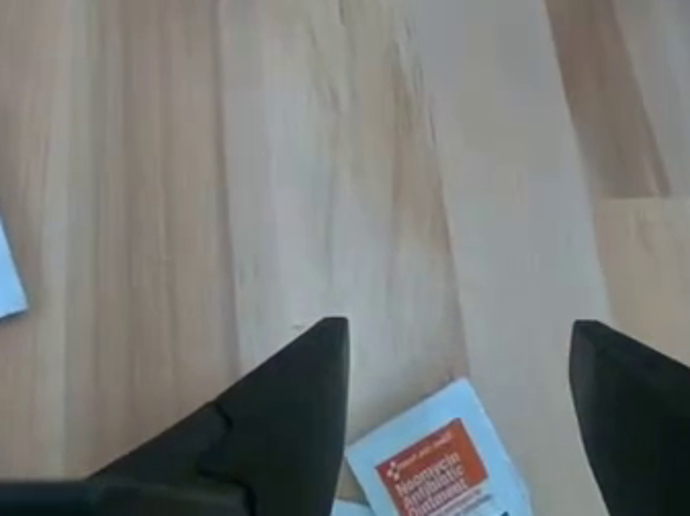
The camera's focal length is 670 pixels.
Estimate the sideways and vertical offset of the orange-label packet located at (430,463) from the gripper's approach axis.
Left by 0.003 meters, then down by 0.043 meters.

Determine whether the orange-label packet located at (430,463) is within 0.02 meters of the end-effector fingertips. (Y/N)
N.

